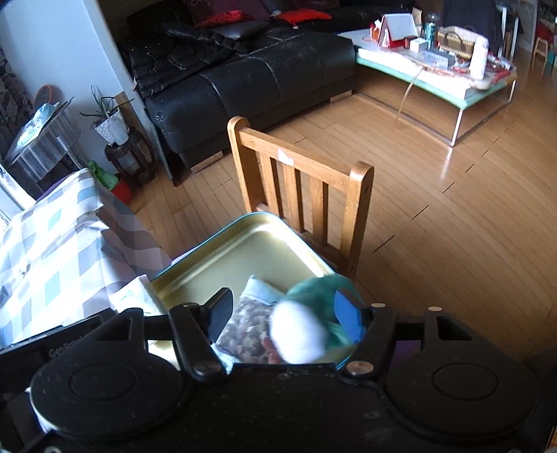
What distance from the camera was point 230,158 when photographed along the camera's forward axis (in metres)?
1.073

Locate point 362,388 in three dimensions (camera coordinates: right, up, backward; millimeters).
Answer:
(17, -36, -49)

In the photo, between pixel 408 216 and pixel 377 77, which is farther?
pixel 377 77

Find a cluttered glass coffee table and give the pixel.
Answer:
(435, 77)

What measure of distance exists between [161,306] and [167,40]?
119.2 cm

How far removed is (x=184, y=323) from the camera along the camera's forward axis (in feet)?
0.251

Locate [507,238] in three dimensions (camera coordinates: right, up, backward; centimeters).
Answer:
(74.8, -3.0, -63.9)

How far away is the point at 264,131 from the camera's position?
1151 millimetres

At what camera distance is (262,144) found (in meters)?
0.337

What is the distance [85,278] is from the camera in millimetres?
345

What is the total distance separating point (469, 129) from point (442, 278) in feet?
2.652

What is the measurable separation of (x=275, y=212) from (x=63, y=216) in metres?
0.525

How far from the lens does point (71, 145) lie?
2.235 feet

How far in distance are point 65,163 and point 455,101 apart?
1525 mm

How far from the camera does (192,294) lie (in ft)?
0.975

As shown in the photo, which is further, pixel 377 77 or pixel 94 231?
pixel 377 77

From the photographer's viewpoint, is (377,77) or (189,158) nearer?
(189,158)

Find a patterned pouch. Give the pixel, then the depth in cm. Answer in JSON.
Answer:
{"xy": [247, 326], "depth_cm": 23.6}

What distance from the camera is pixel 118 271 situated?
0.361 meters
